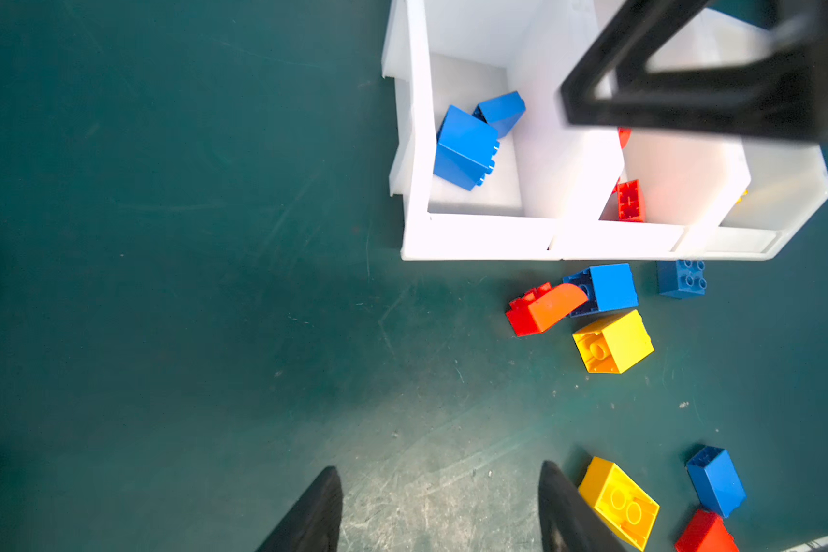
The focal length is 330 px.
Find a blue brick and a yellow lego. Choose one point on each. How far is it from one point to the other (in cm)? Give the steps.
Blue brick: pixel (713, 472), depth ≈ 26.0 cm
Yellow lego: pixel (613, 343), depth ≈ 23.1 cm
Offset across the image ≈ 14.0 cm
Depth offset = 26.0 - 23.1 = 2.9 cm
Total distance = √(offset across the image² + depth offset²) = √(14.0² + 2.9²) = 14.3 cm
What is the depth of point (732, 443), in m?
0.29
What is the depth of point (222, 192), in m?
0.20
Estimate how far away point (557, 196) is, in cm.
22.0
